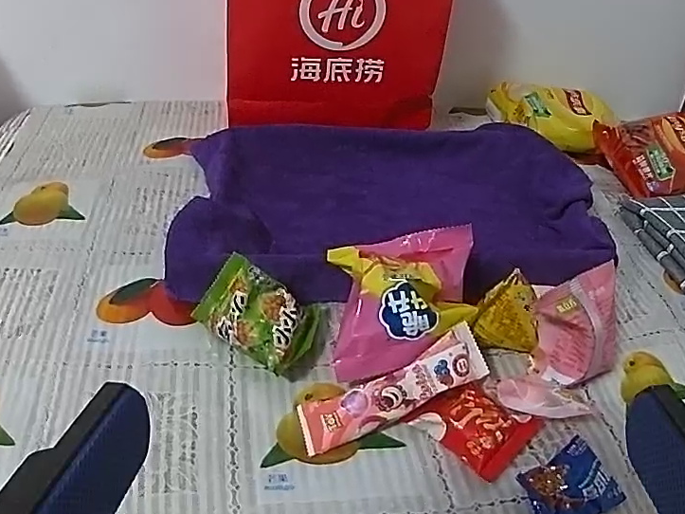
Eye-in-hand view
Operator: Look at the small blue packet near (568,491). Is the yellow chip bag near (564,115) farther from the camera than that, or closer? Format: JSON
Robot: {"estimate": "farther"}
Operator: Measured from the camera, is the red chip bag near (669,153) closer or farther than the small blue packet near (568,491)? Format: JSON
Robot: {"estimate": "farther"}
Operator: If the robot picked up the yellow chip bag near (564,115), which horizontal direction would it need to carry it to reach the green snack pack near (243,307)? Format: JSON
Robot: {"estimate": "left"}
